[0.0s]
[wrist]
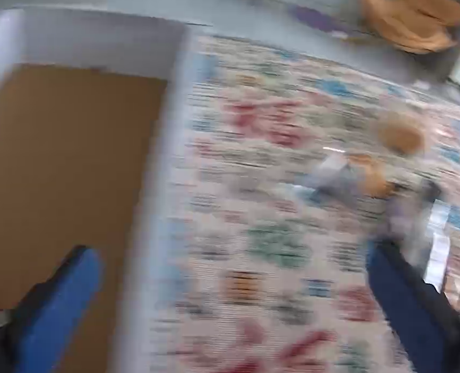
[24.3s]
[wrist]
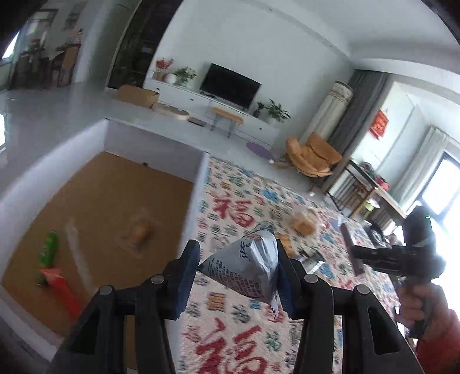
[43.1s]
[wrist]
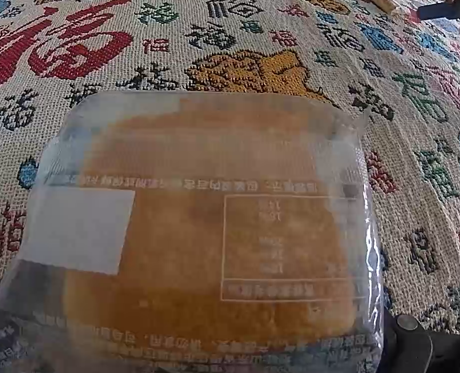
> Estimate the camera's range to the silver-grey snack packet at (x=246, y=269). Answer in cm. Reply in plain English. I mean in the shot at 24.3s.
I'd estimate 9 cm.
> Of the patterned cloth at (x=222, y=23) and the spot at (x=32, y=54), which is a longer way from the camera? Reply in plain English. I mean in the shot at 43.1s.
It would be the patterned cloth at (x=222, y=23).
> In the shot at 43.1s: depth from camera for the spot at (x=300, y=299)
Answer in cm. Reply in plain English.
It's about 7 cm away.
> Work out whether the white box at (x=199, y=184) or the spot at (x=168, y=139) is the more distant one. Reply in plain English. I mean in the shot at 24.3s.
My answer is the spot at (x=168, y=139).
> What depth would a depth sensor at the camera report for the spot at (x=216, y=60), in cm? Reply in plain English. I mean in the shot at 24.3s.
Maybe 236 cm.
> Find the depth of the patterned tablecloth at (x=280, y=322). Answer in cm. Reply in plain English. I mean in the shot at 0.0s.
28 cm or so.
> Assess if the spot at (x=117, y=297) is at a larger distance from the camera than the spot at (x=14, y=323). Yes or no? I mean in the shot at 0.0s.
Yes
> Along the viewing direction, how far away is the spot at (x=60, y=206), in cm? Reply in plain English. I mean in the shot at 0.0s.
Roughly 29 cm from the viewpoint.
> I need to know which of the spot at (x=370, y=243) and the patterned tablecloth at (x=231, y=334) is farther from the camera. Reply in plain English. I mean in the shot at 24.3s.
Farther: the spot at (x=370, y=243)
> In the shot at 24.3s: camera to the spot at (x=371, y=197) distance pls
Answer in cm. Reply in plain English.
Around 181 cm.
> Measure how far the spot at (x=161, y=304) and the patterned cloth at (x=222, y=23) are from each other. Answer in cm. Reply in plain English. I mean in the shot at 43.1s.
21 cm or so.
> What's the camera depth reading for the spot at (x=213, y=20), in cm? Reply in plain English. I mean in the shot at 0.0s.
197 cm.
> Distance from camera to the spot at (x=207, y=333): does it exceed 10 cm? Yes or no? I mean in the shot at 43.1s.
No
